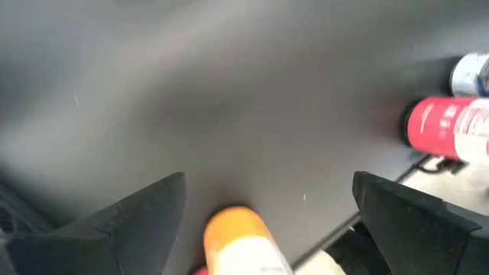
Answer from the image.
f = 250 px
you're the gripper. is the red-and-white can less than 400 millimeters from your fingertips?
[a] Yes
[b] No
[a] Yes
